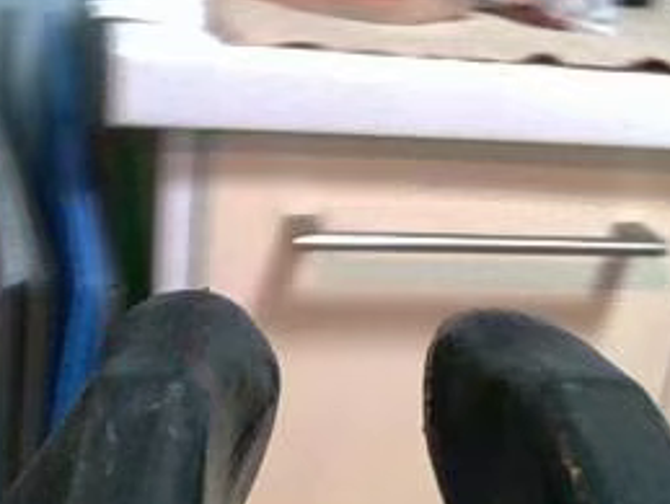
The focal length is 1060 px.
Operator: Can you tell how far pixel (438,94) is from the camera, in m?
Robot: About 0.49 m.
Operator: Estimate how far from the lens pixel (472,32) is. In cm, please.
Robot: About 58 cm.
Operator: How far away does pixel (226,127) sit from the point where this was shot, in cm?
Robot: About 47 cm.
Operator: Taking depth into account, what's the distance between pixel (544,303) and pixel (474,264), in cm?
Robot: About 5 cm.
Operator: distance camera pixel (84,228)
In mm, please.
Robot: About 443 mm.
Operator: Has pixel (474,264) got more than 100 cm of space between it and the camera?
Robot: No.
